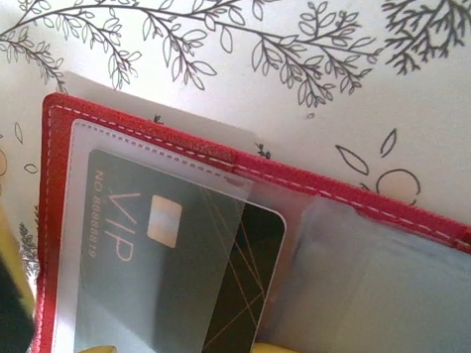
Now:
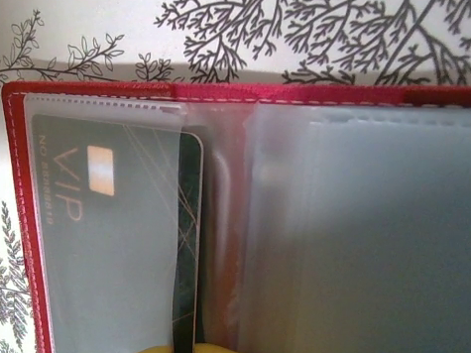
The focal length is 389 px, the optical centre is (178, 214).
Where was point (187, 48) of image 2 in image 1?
[389, 0]
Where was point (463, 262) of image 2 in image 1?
out of view
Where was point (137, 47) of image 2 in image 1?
out of view
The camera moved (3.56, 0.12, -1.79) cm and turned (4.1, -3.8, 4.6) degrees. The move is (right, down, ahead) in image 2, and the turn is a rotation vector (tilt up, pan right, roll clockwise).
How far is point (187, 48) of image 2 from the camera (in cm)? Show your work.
Match in image 1: (389, 0)
Lens distortion: small
Corrected for the turn = (389, 0) rotated by (-4.1, 3.8, -4.6) degrees = (398, 11)
Disparity in x = 398 - 187 = 211 px
Pixels from centre = 398 - 178 = 220 px
Depth = (focal length * move right - pixels from centre * move ahead) / disparity = (389 * 3.56 - 220 * (-1.79)) / 211 = (1384.84 - (-393.8)) / 211 = 1778.64 / 211 = 8.4 cm
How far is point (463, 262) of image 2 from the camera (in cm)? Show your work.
Match in image 1: out of view, so can't triangulate
Depth by eye: about 6.0 cm
